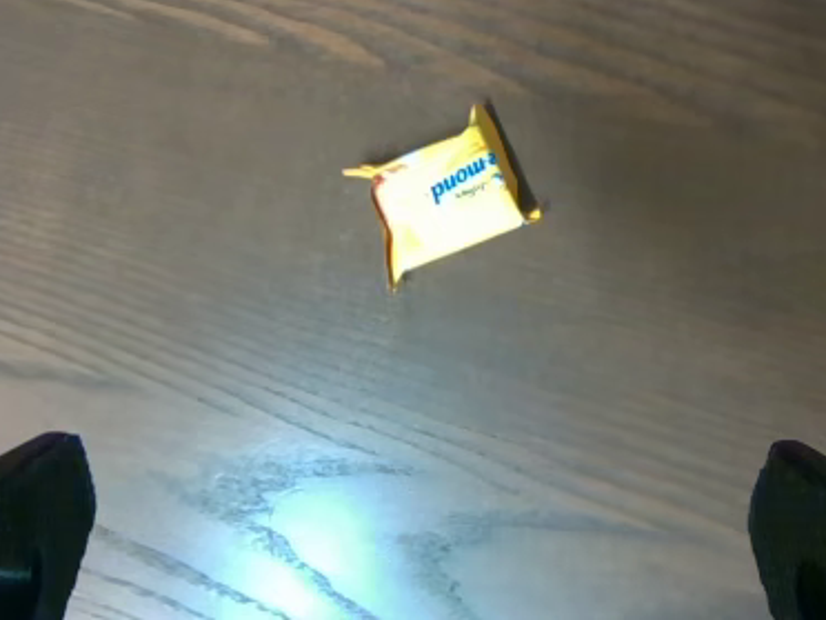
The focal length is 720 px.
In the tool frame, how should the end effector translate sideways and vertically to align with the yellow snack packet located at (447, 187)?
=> right by 0.014 m, down by 0.054 m
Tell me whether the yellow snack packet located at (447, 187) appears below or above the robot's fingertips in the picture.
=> above
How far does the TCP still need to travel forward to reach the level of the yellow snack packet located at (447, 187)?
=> 0.219 m
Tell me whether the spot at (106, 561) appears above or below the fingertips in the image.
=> below
